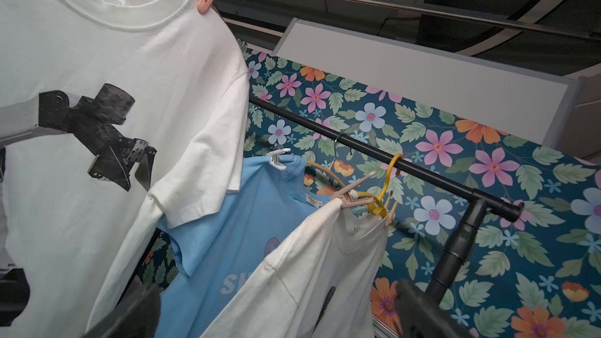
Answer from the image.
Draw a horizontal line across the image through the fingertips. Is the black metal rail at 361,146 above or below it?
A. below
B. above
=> B
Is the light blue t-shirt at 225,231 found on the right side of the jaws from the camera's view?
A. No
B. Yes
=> A
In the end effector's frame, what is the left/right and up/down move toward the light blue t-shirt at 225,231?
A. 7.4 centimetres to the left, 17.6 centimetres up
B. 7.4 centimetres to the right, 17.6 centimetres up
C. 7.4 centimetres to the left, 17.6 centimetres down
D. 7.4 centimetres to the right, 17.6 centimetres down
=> C
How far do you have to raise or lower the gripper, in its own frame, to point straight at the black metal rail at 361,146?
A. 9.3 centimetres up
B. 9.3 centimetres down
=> B
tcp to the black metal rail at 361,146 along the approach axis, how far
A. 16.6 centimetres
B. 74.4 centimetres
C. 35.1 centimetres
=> C
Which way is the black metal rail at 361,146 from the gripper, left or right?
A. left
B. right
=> B
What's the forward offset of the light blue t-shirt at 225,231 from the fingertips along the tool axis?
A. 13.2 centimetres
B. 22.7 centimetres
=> B
